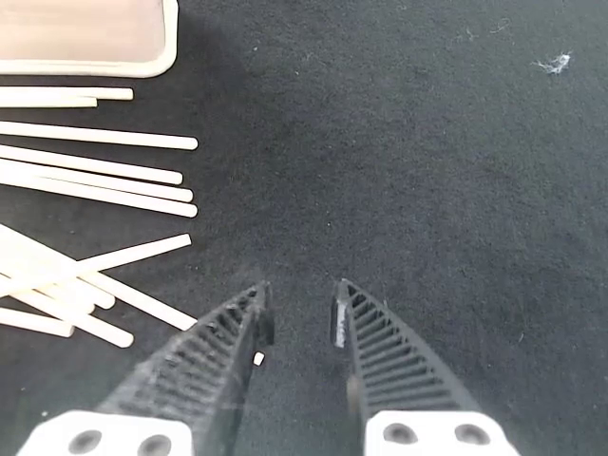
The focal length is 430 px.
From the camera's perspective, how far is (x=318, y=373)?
18.7 centimetres

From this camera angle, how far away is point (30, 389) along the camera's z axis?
17.4 centimetres

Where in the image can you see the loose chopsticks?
[95,180]

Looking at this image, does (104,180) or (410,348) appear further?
(104,180)

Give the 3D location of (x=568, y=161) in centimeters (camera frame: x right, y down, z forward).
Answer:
(14.8, -3.3, 23.8)

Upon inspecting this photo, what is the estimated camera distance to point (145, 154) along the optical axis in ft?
0.698

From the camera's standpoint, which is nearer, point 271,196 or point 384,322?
point 384,322

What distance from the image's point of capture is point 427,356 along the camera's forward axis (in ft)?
0.325

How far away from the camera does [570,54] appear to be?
0.268 m

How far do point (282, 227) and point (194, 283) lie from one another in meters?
0.048

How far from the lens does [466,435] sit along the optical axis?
80 mm

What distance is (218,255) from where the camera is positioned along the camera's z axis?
199mm

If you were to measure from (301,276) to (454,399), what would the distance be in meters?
0.117

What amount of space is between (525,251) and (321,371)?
11.9 cm

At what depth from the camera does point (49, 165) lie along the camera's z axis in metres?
0.209

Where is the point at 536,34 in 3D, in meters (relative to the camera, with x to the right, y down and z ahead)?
(0.149, -0.117, 0.270)

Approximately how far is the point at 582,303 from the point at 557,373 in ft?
0.125
